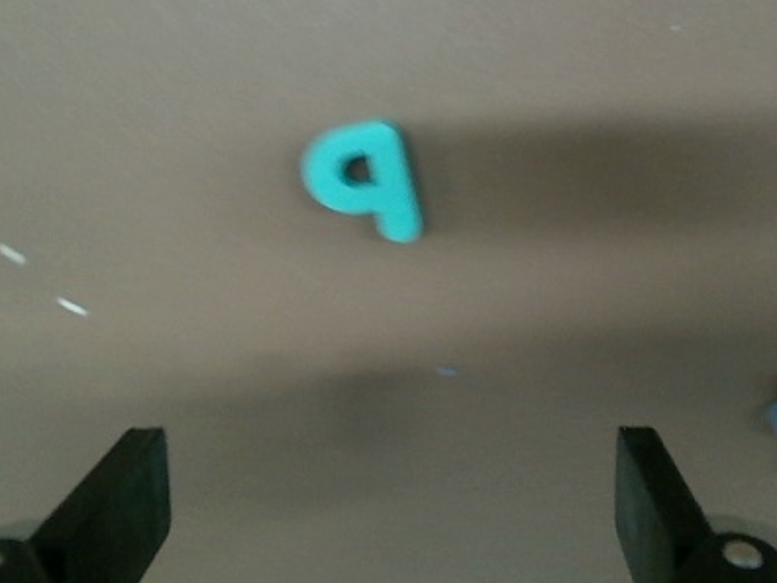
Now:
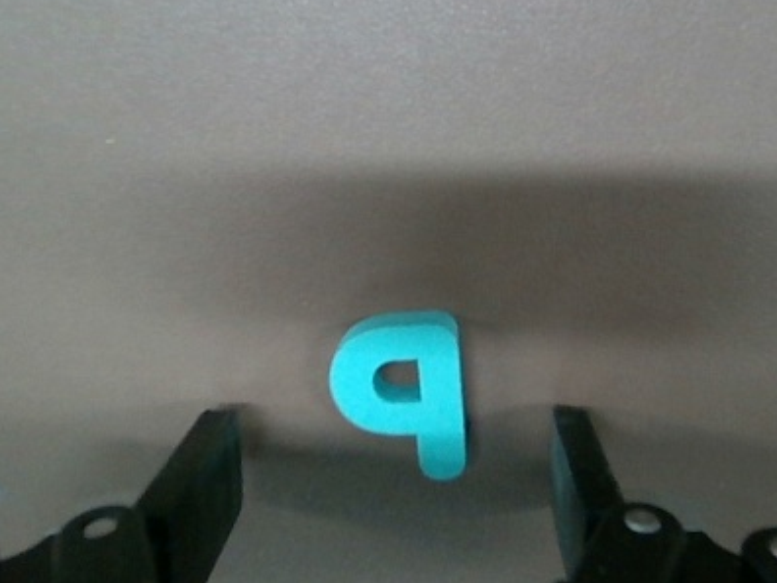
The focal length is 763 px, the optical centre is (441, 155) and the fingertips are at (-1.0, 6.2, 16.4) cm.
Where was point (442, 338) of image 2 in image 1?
[389, 137]
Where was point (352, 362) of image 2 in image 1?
[319, 160]
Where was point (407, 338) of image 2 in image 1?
[361, 139]
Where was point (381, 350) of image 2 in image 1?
[341, 149]
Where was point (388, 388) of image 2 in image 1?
[350, 177]
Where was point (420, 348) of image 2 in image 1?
[373, 145]
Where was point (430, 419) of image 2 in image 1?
[388, 199]
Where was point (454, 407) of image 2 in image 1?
[406, 187]
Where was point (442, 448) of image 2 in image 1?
[400, 220]
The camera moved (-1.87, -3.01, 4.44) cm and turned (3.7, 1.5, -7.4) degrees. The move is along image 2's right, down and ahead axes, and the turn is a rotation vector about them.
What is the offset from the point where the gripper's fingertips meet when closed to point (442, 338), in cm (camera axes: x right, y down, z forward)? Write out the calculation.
Same point in image 1: (389, 137)
Lens distortion: small
Corrected for the turn = (389, 137) rotated by (-3.7, -1.5, 7.4) degrees = (369, 178)
Disparity in y = 178 − 338 = -160 px
Pixels from centre = 178 − 155 = 23 px
Depth = (focal length × move down − pixels from centre × move ahead) ÷ disparity = (763 × (-3.01) − 23 × 4.44) ÷ (-160) = (-2296.63 − 102.12) ÷ (-160) = -2398.75 ÷ (-160) = 15.0 cm
Right of the camera = (x − centre x) × depth ÷ focal length = (442 − 441) × 15.0 ÷ 763 = 0.0 cm
Down from the camera = (y − centre y) × depth ÷ focal length = (338 − 155) × 15.0 ÷ 763 = 3.6 cm
From the fingertips = (right, down, depth) − fingertips = (0.0, 3.6, 15.0) − (-1.0, 6.2, 16.4) = (1.0, -2.6, -1.4) cm
If I closed now, would that point be between the fingertips? no
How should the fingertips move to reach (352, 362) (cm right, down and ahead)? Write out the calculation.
Same point in image 1: (319, 160)
Lens distortion: small
Corrected for the turn = (319, 160) rotated by (-3.7, -1.5, 7.4) degrees = (295, 192)
Disparity in y = 192 − 362 = -170 px
Pixels from centre = 192 − 155 = 37 px
Depth = (focal length × move down − pixels from centre × move ahead) ÷ disparity = (763 × (-3.01) − 37 × 4.44) ÷ (-170) = (-2296.63 − 164.28) ÷ (-170) = -2460.91 ÷ (-170) = 14.5 cm
Right of the camera = (x − centre x) × depth ÷ focal length = (352 − 441) × 14.5 ÷ 763 = -1.7 cm
Down from the camera = (y − centre y) × depth ÷ focal length = (362 − 155) × 14.5 ÷ 763 = 3.9 cm
From the fingertips = (right, down, depth) − fingertips = (-1.7, 3.9, 14.5) − (-1.0, 6.2, 16.4) = (-0.7, -2.3, -1.9) cm
If I closed now, would that point be between the fingertips? no
